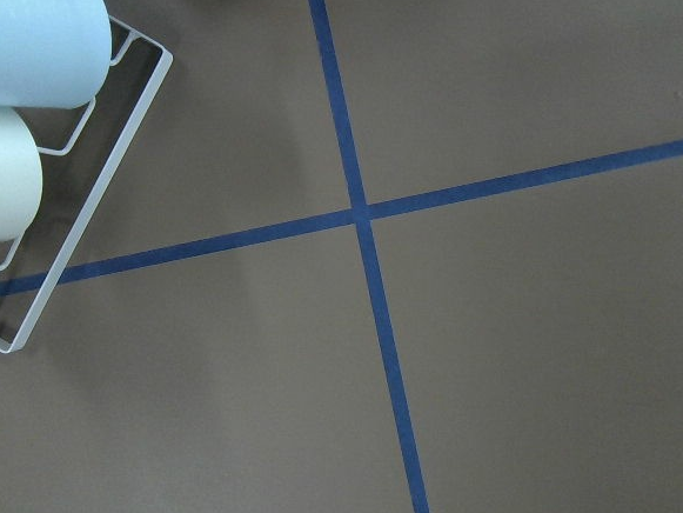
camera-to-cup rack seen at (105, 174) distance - 35.0 cm
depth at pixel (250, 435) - 36.1 cm
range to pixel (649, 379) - 34.6 cm
